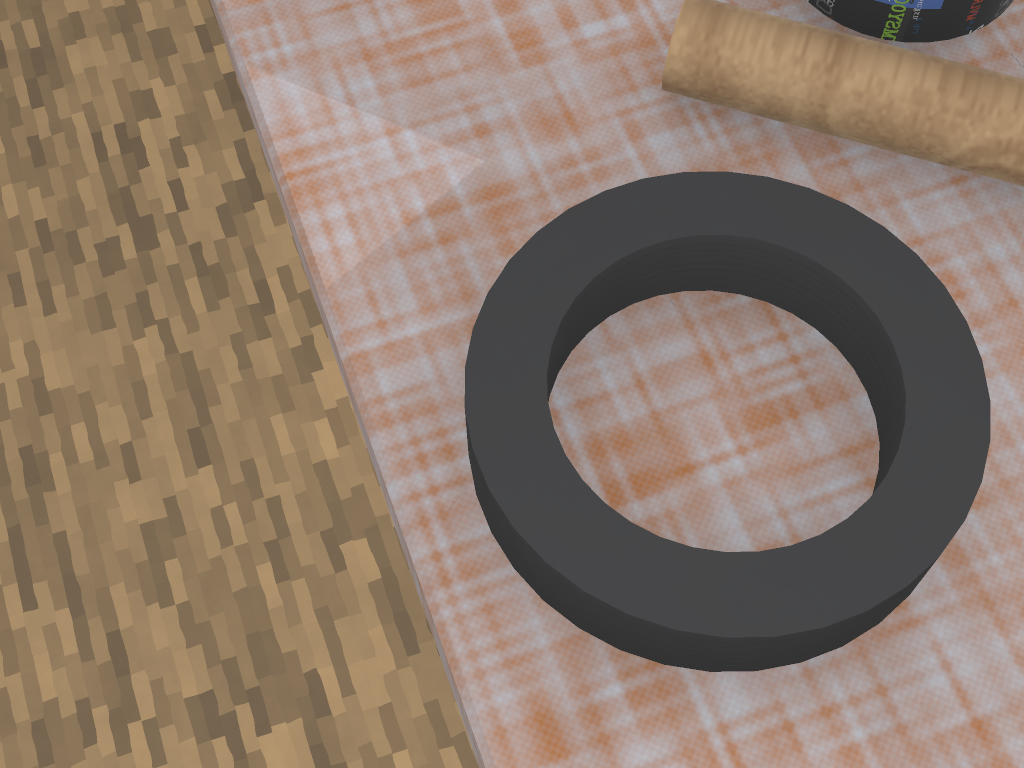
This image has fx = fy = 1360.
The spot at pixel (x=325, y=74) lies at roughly 36 cm from the camera.
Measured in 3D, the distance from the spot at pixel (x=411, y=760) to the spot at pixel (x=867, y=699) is 72 cm.
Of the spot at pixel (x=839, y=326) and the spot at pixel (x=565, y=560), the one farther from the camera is the spot at pixel (x=839, y=326).
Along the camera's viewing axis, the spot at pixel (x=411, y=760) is 96 cm out.
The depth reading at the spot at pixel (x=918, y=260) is 30 cm.
